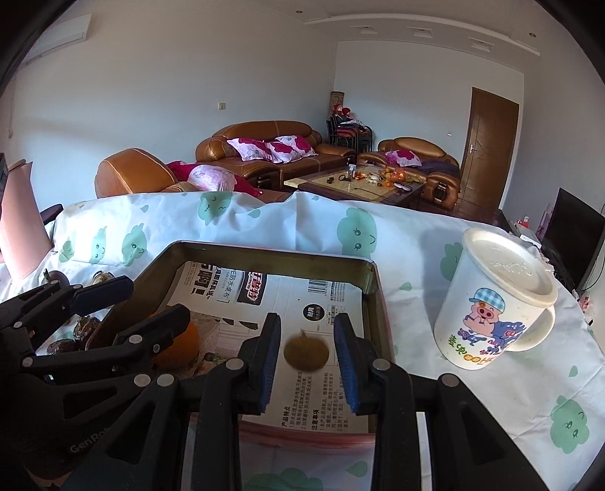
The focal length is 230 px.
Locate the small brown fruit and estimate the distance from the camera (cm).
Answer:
(305,354), 16.9 cm

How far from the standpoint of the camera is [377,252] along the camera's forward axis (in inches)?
9.46

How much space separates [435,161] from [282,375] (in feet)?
11.924

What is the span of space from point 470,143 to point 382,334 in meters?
4.333

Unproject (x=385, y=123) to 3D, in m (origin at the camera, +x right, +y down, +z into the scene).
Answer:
(1.438, -2.441, 3.451)

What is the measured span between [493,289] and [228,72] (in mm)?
3169

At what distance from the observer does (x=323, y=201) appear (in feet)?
0.858

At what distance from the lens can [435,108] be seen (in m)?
2.846

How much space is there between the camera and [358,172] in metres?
1.867

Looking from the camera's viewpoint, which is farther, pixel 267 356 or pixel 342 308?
pixel 342 308

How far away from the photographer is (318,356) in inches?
6.59

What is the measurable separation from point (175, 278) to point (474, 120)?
4.466 meters

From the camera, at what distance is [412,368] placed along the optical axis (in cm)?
15.9

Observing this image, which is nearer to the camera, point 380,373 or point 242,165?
point 380,373

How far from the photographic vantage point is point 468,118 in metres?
2.600

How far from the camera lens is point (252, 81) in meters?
2.343

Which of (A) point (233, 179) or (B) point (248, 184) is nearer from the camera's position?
(A) point (233, 179)

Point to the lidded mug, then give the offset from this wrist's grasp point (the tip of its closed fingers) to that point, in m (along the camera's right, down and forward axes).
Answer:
(495, 302), offset (0.123, -0.009, -0.017)

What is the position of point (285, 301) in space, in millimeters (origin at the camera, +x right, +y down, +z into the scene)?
(-19, 38, 213)
